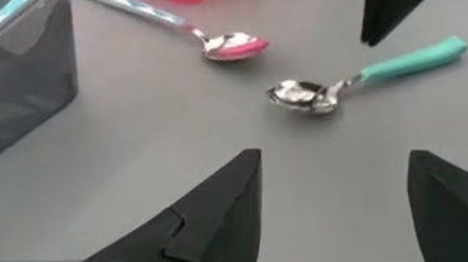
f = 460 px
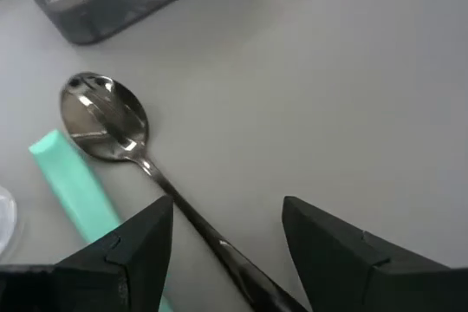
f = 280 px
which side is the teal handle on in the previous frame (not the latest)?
Right.

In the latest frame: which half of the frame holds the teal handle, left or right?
Left.

